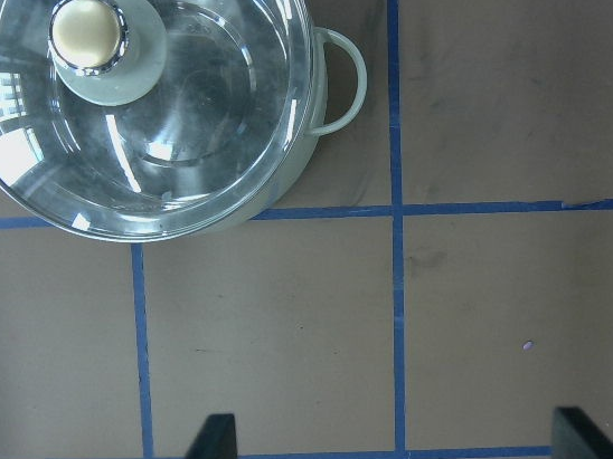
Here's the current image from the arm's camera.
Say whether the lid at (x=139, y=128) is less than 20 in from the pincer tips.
yes
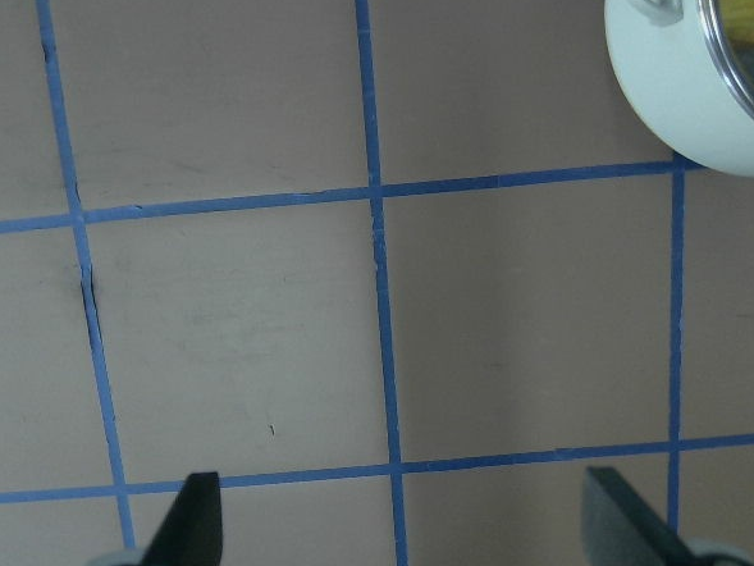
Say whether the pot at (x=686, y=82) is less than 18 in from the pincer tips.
yes
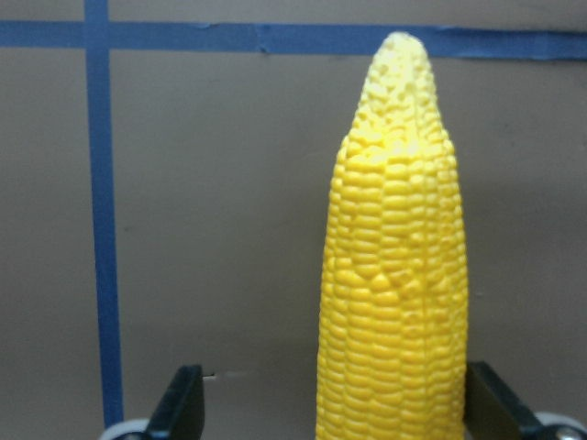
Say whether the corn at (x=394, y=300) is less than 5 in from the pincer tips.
yes
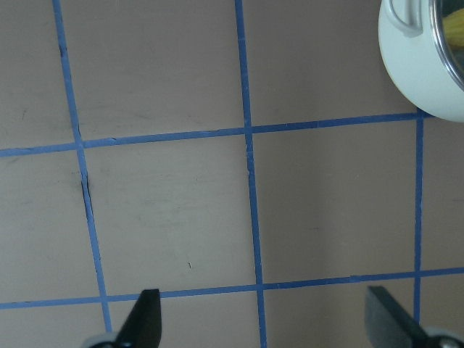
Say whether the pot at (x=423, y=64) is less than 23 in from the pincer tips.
yes
